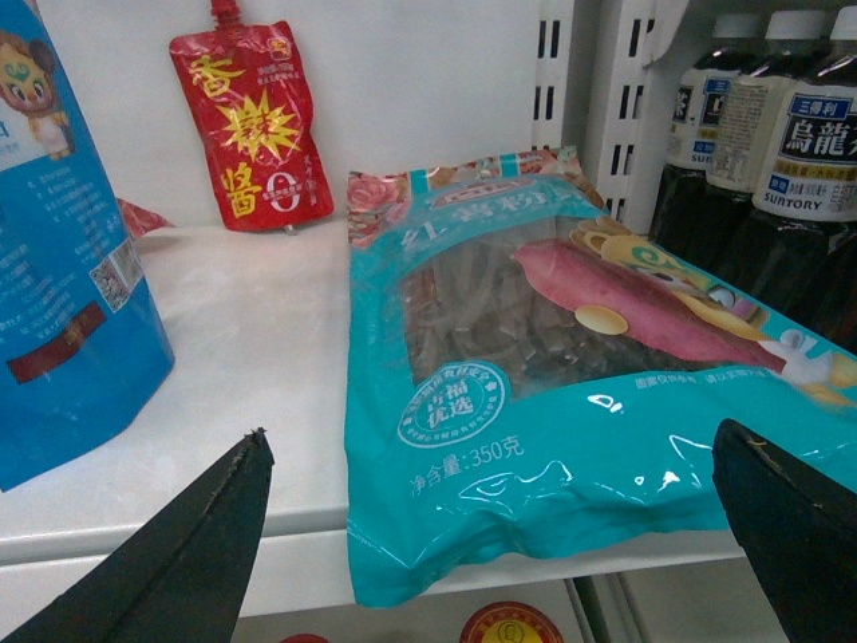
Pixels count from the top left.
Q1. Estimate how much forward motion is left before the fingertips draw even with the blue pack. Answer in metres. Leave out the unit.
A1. 0.117

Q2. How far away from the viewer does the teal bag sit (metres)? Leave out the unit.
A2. 0.191

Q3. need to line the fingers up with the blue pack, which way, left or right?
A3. left

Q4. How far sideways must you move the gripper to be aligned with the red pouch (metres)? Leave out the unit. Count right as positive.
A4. -0.148

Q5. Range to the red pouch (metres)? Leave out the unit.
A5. 0.412

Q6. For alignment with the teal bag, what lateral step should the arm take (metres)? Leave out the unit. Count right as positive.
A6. 0.025

